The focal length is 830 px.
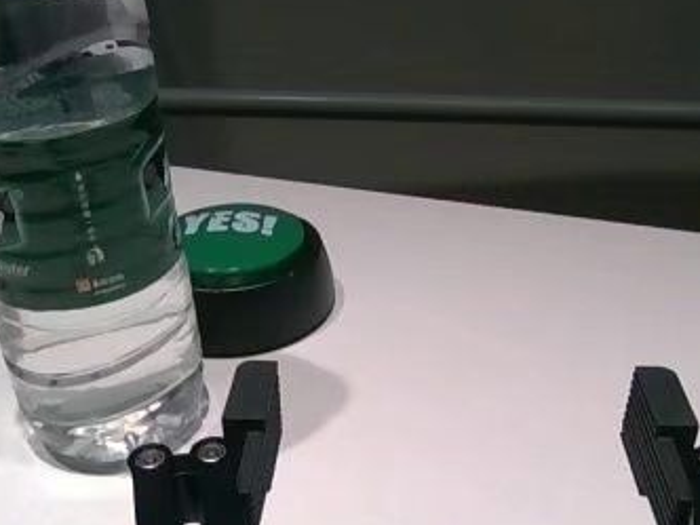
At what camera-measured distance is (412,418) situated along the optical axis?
301 mm

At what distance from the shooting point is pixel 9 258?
0.770 ft

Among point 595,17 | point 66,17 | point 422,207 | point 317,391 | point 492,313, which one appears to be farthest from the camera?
point 595,17

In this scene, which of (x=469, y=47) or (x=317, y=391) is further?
(x=469, y=47)

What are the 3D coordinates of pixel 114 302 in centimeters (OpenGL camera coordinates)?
(-6.9, -1.2, -24.9)

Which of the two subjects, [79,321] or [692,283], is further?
[692,283]

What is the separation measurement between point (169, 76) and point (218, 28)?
8.5 cm

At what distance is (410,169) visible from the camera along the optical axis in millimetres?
944

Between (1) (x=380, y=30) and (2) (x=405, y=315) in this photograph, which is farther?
(1) (x=380, y=30)

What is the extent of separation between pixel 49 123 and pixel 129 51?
0.028 metres

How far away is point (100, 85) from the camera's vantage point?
223 millimetres

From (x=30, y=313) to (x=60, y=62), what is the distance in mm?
75

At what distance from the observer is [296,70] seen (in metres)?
0.916

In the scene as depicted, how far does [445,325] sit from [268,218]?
0.089 m

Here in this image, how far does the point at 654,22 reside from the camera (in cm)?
81.2

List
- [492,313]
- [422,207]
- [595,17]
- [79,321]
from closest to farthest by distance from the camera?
[79,321], [492,313], [422,207], [595,17]

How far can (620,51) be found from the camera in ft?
2.735

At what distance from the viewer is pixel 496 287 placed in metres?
0.381

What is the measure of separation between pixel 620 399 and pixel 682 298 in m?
0.086

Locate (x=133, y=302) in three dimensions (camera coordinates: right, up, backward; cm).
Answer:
(-6.4, -1.2, -25.2)

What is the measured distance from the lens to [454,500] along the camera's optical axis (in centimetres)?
26.5

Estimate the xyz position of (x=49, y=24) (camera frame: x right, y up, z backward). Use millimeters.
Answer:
(-74, 59, -210)

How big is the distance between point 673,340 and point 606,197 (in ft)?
1.972
